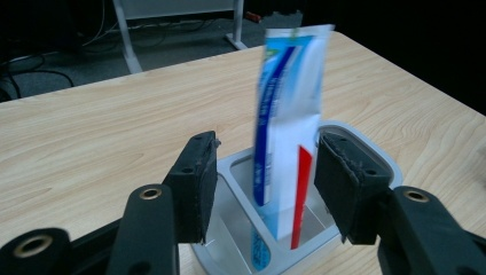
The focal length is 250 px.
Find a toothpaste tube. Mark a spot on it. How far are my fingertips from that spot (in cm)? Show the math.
Where the fingertips would meet: at (264, 154), depth ≈ 11.4 cm
Toothpaste tube: at (288, 172), depth ≈ 14.1 cm
Ahead = object depth − fingertip depth = 14.1 − 11.4 = 2.7 cm
Right of the fingertips ≈ 1.6 cm
Down from the fingertips ≈ 1.2 cm
Total distance = √(ahead² + right² + down²) = √(2.7² + 1.6² + 1.2²) = 3.4 cm
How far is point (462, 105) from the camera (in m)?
0.439
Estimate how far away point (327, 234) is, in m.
0.141
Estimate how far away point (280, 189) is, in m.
0.143
